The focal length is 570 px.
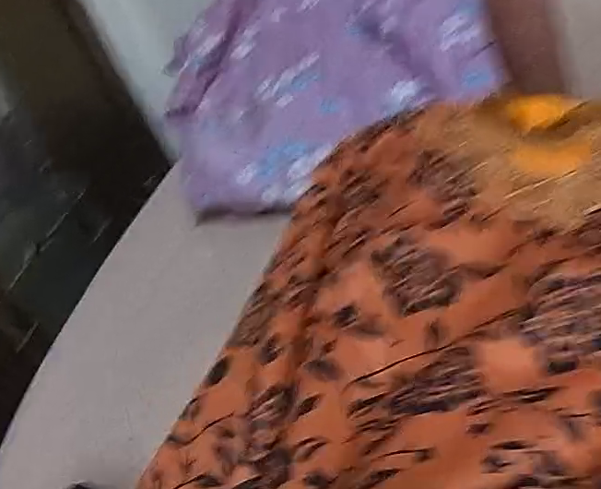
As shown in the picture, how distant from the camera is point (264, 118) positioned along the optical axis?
0.645 meters

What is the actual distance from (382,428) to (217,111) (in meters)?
0.487

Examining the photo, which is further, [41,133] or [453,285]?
[41,133]

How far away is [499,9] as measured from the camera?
24.16 inches

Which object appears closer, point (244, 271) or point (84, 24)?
point (244, 271)

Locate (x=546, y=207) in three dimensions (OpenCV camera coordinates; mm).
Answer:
(195, -34, 429)

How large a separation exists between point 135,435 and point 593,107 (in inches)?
21.16

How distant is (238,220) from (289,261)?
0.157 meters

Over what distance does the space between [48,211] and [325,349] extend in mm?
842

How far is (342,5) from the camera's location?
2.292 feet

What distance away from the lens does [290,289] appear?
0.484 m

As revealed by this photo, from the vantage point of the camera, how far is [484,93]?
576mm

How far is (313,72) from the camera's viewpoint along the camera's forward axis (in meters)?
0.647

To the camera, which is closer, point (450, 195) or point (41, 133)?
point (450, 195)

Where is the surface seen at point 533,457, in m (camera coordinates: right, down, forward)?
(0.121, 0.113, 0.270)

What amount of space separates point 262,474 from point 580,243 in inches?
11.09

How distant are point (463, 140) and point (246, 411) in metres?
0.316

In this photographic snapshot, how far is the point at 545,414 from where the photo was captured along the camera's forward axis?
0.284 metres

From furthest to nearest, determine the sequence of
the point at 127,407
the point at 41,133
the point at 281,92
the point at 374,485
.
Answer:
the point at 41,133 → the point at 281,92 → the point at 127,407 → the point at 374,485

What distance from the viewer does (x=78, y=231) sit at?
1.110m

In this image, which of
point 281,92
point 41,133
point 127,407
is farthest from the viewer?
point 41,133

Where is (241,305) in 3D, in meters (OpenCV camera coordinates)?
(-0.056, 0.055, 0.526)

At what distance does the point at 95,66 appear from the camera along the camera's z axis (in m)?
1.121
